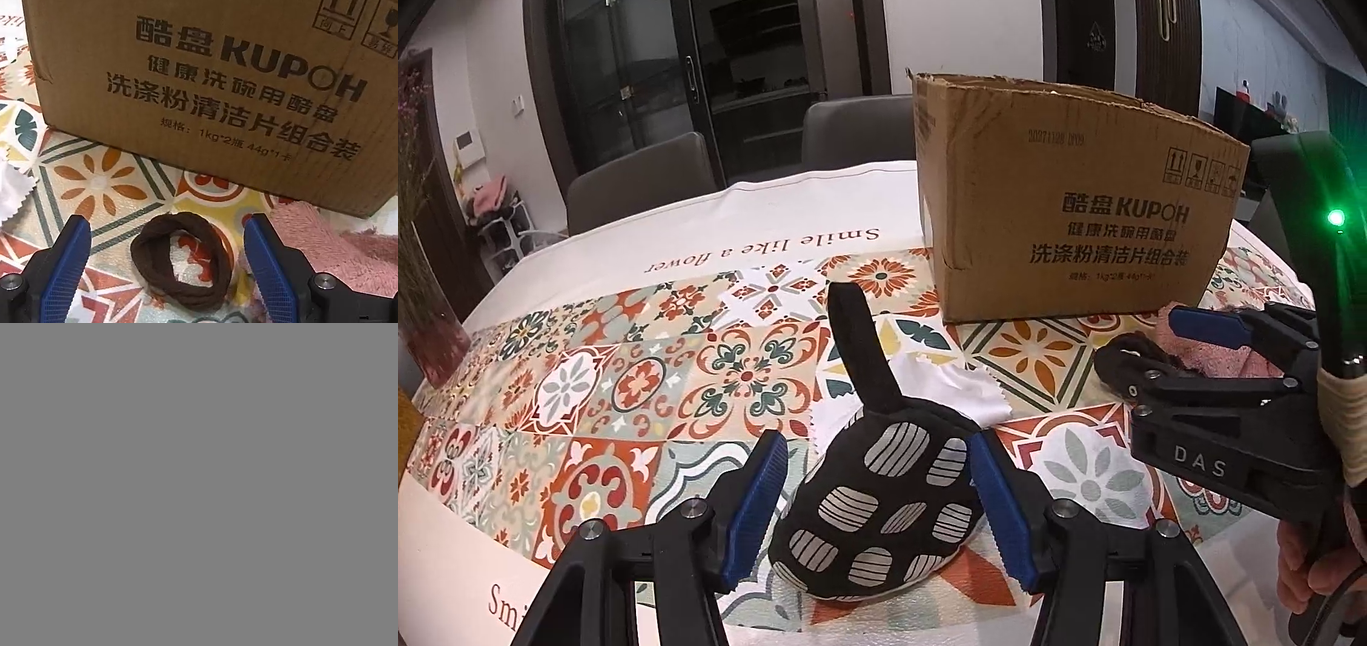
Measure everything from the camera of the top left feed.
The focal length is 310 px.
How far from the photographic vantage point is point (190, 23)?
118mm

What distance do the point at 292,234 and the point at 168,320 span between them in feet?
0.232

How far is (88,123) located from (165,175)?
0.057 m

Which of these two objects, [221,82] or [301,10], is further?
[221,82]

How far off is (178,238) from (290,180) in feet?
0.235

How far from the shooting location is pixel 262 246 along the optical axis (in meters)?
0.102

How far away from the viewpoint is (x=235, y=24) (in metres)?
0.114

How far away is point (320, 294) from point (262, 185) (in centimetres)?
11.4

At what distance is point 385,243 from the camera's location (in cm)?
14.4

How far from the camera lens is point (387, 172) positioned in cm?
15.2

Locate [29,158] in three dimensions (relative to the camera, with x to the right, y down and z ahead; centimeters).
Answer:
(-10.8, -0.1, 17.9)

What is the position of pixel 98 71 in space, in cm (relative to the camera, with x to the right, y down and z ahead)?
(-5.0, -4.6, 14.7)

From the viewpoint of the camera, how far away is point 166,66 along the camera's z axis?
13.7 cm

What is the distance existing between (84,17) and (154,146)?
8.4 centimetres

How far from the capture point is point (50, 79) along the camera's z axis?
159 mm

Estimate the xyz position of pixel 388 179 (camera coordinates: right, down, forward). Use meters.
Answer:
(0.109, 0.012, 0.156)

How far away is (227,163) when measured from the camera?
7.02 inches

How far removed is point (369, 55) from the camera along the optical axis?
0.108 meters

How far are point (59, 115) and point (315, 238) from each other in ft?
0.535

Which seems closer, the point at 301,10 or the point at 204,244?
the point at 301,10

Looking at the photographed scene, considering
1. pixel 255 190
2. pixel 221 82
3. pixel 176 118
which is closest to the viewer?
pixel 221 82

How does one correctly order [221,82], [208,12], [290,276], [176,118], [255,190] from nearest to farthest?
1. [290,276]
2. [208,12]
3. [221,82]
4. [176,118]
5. [255,190]

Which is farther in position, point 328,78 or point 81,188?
point 81,188
